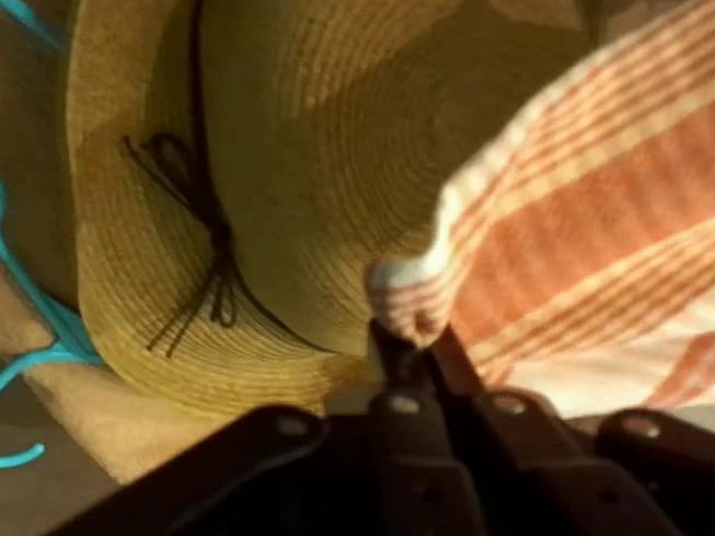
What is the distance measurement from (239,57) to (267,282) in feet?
0.293

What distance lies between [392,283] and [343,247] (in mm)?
135

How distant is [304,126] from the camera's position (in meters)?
0.278

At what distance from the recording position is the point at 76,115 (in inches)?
11.99

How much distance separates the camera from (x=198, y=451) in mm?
111

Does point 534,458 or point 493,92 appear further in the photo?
point 493,92

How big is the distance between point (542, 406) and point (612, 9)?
0.388 m

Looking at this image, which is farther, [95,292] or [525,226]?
[95,292]

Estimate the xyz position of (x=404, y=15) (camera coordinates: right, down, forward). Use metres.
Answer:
(0.016, -0.087, 0.285)

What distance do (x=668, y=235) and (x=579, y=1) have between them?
254 millimetres

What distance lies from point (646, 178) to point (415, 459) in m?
0.100

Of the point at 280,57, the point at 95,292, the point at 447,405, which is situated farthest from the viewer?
the point at 95,292

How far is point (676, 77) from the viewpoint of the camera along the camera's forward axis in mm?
179

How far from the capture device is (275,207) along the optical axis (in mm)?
292

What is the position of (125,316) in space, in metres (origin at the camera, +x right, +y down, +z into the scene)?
(-0.106, 0.022, 0.356)

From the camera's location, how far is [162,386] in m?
0.382

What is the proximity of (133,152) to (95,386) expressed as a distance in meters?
0.154

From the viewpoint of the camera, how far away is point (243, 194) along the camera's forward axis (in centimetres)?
30.8

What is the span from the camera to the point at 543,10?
12.56 inches

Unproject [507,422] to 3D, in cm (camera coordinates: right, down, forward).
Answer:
(2.3, 2.4, 12.6)

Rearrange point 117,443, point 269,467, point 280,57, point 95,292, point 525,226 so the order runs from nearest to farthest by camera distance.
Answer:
point 269,467
point 525,226
point 280,57
point 95,292
point 117,443

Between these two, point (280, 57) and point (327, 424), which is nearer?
point (327, 424)

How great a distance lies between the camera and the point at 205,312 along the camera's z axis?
1.222 feet
